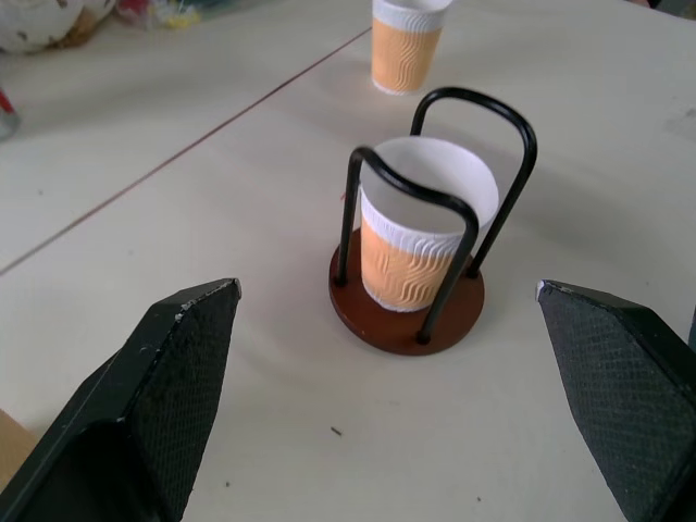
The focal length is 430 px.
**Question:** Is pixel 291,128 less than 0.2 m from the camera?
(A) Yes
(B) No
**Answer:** B

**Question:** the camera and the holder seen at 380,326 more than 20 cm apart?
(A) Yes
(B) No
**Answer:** A

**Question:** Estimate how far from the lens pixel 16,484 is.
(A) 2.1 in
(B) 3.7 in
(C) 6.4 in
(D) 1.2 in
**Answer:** A

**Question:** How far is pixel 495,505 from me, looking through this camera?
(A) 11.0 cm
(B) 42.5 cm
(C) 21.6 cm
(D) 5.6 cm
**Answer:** C

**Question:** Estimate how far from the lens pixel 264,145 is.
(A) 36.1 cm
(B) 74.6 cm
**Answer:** A

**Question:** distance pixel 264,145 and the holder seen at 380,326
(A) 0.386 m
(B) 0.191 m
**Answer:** B

